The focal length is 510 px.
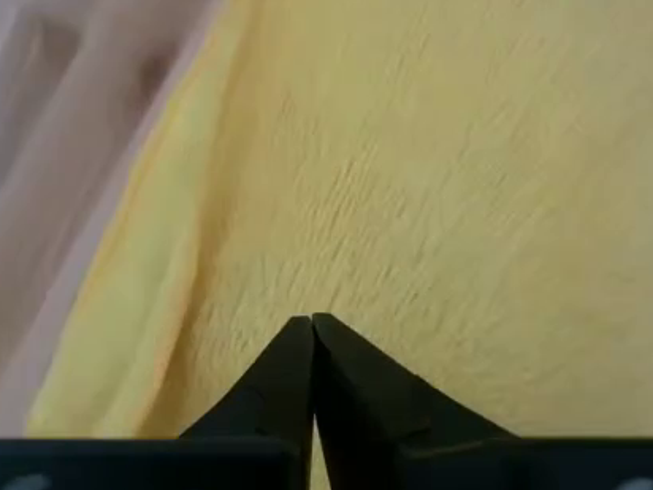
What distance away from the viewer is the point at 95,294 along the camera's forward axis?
6.29 inches

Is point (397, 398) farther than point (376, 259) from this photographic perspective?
No

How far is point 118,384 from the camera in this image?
0.15 m

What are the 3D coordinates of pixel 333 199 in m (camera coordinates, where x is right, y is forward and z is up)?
(0.002, 0.150, 0.013)

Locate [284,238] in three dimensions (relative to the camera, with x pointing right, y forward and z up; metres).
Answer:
(-0.013, 0.150, 0.002)

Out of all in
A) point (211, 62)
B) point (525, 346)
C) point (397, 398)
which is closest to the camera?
point (397, 398)

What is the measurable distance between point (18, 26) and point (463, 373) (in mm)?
214

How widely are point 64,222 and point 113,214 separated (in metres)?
0.02

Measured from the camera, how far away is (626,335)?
0.13 metres

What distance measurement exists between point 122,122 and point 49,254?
5.3cm

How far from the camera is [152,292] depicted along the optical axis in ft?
0.50

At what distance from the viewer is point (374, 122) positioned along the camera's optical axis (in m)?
0.15

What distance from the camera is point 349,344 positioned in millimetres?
89

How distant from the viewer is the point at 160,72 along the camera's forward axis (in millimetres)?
178

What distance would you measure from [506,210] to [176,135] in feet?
0.34

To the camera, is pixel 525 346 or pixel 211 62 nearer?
pixel 525 346

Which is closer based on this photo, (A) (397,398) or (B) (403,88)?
(A) (397,398)

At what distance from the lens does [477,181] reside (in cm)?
14.4

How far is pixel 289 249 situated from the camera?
0.15 meters

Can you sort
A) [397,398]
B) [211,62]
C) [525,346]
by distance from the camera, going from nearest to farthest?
1. [397,398]
2. [525,346]
3. [211,62]

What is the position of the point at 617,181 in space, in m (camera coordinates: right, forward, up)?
(0.073, 0.139, 0.016)

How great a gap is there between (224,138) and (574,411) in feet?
0.40

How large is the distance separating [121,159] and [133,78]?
0.104ft
